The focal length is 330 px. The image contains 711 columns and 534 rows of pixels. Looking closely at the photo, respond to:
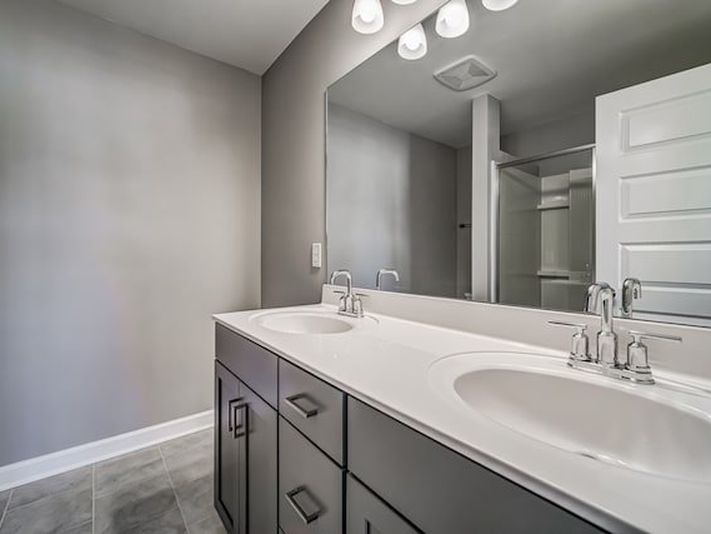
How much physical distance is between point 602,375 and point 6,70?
8.24 ft

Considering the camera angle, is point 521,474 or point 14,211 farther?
point 14,211

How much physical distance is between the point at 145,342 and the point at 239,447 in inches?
45.0

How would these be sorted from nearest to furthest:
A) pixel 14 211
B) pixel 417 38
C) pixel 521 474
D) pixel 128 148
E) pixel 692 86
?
pixel 521 474
pixel 692 86
pixel 417 38
pixel 14 211
pixel 128 148

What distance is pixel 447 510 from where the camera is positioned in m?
0.46

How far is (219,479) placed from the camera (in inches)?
51.5

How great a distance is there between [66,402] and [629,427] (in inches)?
88.9

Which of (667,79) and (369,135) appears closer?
(667,79)

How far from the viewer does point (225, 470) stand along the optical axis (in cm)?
124

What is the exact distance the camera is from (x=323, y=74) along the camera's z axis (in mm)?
1738

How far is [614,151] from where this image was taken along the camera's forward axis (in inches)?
30.9

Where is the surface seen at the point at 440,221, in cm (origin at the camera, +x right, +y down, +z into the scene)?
(31, -16, 121)

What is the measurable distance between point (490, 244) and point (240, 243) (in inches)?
66.5

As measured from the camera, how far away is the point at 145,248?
1870 millimetres

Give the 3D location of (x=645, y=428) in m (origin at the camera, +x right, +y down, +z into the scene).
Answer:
(0.51, 0.28, 0.59)

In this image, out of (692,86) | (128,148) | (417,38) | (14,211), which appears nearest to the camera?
(692,86)

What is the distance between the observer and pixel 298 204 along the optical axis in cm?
194

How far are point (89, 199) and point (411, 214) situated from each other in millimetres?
1643

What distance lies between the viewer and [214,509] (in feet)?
4.65

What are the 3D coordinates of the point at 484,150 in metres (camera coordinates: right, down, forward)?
(0.41, -0.37, 1.07)

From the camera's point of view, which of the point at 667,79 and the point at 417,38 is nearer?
the point at 667,79

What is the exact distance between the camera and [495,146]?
1.04 m

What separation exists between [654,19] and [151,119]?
2.16 meters
